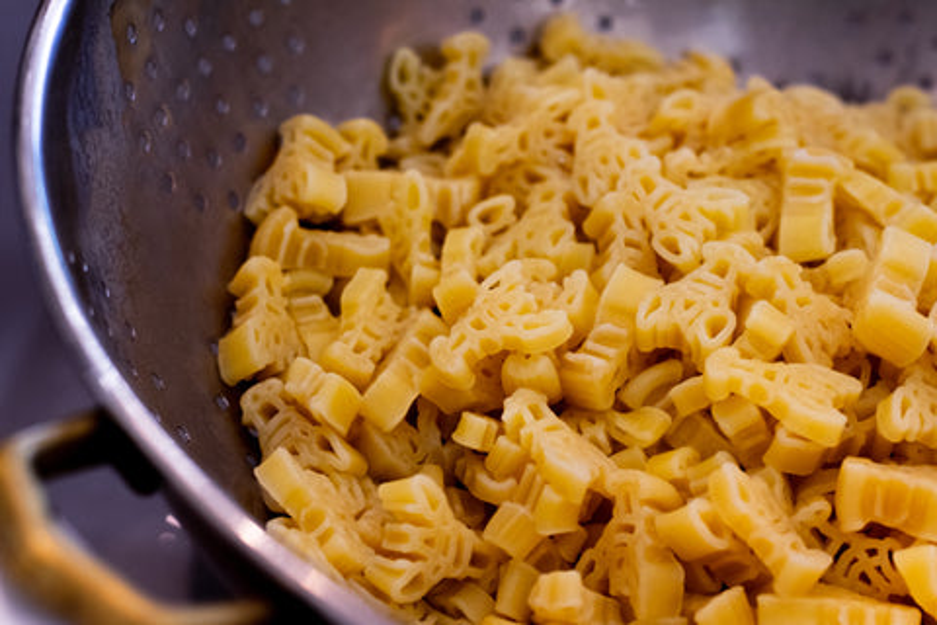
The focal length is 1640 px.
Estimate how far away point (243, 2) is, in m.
0.329
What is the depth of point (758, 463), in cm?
29.5
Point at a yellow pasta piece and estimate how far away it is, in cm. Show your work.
Pixel: (785, 391)
Endpoints: (707, 366), (844, 415)
Apparent size = √((844 − 707)² + (415 − 366)²) = 145 px
Actual size ≈ 2.5 cm
Depth = focal length × actual size ÷ apparent size = 1640 × 2.5 ÷ 145 = 28.3 cm
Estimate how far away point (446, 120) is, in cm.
36.0
